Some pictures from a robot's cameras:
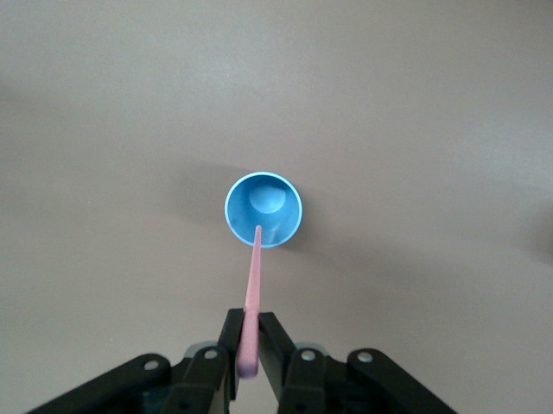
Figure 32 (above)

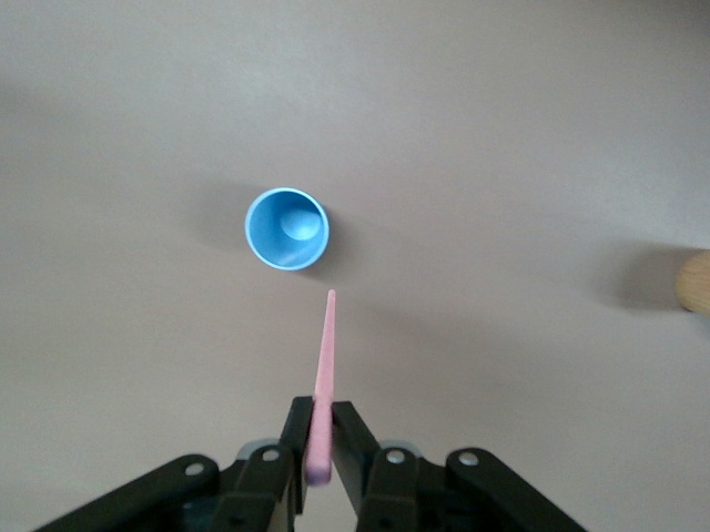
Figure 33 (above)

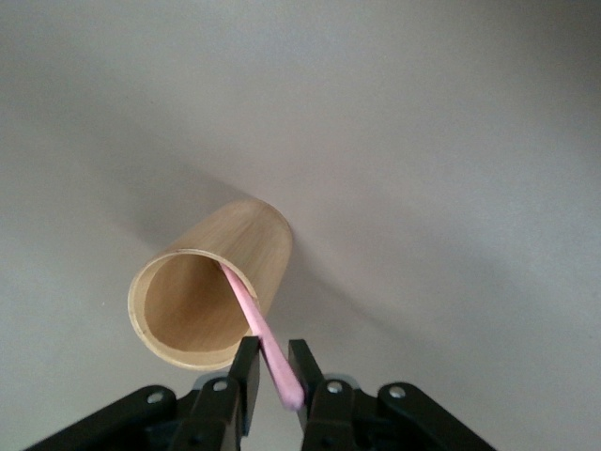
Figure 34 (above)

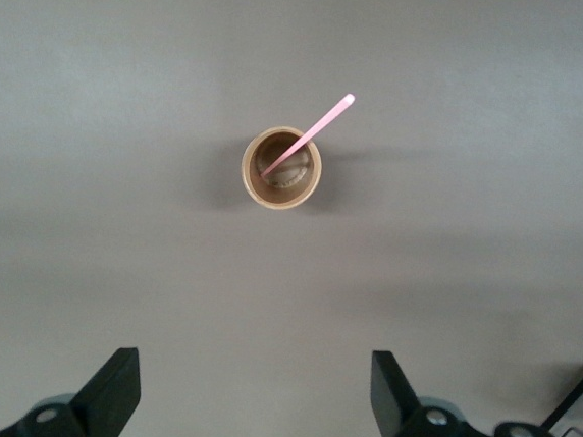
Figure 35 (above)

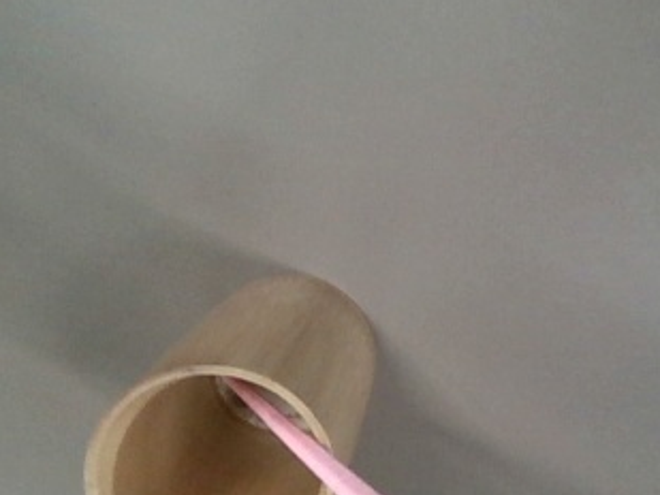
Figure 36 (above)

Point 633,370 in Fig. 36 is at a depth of 0.359 m.
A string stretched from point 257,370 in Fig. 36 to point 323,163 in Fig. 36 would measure 0.131 m.
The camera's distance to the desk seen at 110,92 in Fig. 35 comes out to 0.497 m.
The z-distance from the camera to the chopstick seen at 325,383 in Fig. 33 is 0.173 m.
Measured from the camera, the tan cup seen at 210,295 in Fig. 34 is 0.289 m away.
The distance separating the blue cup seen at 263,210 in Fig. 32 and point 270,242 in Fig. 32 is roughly 0.098 m.
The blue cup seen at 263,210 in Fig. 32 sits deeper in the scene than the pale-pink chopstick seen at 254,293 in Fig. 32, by 0.269 m.
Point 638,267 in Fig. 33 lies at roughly 0.525 m from the camera.
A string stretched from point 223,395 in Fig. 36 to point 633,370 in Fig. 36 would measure 0.186 m.
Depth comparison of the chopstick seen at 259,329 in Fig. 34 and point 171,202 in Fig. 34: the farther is point 171,202 in Fig. 34.
